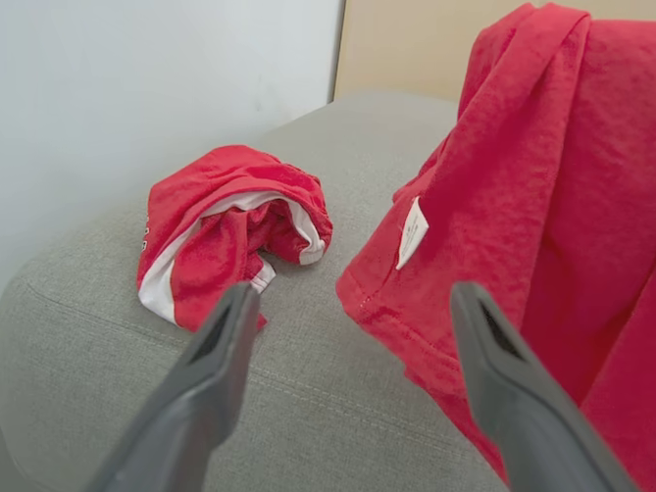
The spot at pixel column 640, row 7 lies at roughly 1.259 m from the camera.
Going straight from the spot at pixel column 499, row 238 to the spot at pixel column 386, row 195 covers 0.330 m.
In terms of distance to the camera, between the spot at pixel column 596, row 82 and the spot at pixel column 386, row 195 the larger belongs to the spot at pixel column 386, row 195.
